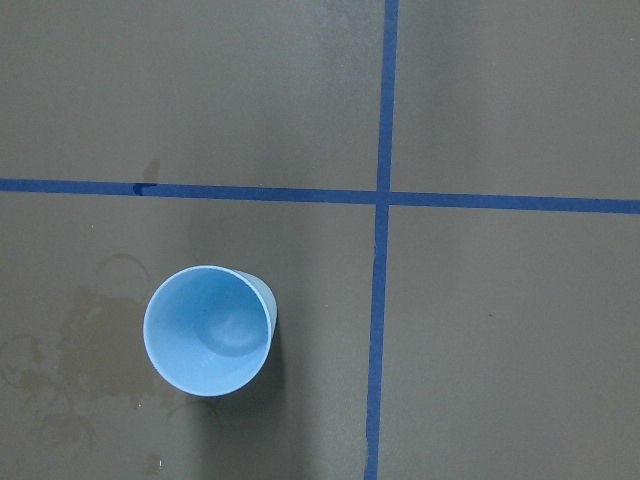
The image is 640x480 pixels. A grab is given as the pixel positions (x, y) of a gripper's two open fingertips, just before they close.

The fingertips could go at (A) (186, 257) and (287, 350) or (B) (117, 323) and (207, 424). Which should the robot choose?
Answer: A

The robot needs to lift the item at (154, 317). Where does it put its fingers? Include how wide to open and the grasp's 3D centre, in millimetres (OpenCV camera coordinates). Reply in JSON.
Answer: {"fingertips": [[181, 265], [256, 380]], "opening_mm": 90, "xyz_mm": [-66, 55, 301]}

